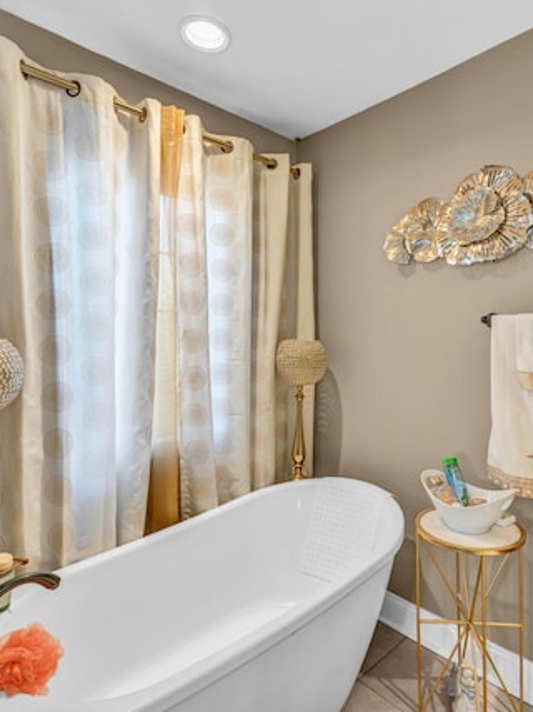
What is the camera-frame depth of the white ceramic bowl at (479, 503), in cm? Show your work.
Opposite edges: (420, 475), (513, 500)
True size across the view ≈ 30.7 cm
Size in pixels = √((513 - 420)² + (500 - 475)²) = 96 px
Focal length ≈ 420 px
Depth = focal length × true size / size in pixels = 420 × 30.7 / 96 = 134.3 cm
